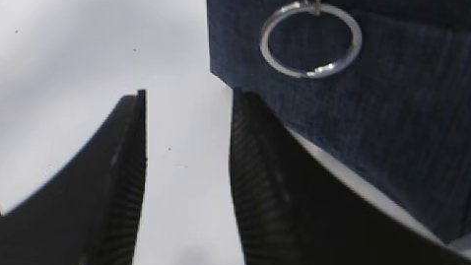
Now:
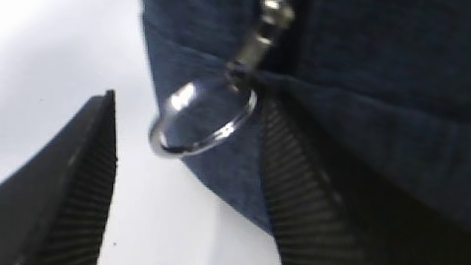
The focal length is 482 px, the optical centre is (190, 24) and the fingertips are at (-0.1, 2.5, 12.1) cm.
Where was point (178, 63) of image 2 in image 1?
out of view
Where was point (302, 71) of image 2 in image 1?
out of view
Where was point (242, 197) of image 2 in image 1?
[278, 105]
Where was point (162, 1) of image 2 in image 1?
out of view
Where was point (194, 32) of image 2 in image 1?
out of view
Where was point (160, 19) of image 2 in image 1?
out of view
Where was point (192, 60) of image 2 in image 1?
out of view
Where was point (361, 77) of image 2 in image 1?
out of view
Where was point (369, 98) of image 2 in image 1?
[384, 16]
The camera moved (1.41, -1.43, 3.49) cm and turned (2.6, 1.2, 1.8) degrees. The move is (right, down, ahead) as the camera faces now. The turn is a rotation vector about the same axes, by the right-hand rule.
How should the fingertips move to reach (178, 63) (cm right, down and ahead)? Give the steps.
Same point in image 1: out of view, so can't triangulate
Depth ≈ 13.1 cm
Right of the camera = (x − centre x) × depth / focal length = (178 − 190) × 13.1 / 482 = -0.3 cm
Down from the camera = (y − centre y) × depth / focal length = (63 − 24) × 13.1 / 482 = 1.1 cm
From the fingertips = (right, down, depth) − fingertips = (-0.3, 1.1, 13.1) − (-0.1, 2.5, 12.1) = (-0.2, -1.4, 1.0) cm
If I closed now, would that point be between the fingertips? no
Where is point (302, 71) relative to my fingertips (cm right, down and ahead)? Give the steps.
Same point in image 1: out of view, so can't triangulate
Depth ≈ 10.6 cm
Right of the camera = (x − centre x) × depth / focal length = (302 − 190) × 10.6 / 482 = 2.5 cm
Down from the camera = (y − centre y) × depth / focal length = (71 − 24) × 10.6 / 482 = 1.0 cm
From the fingertips = (right, down, depth) − fingertips = (2.5, 1.0, 10.6) − (-0.1, 2.5, 12.1) = (2.6, -1.5, -1.5) cm
If I closed now, would that point be between the fingertips? no
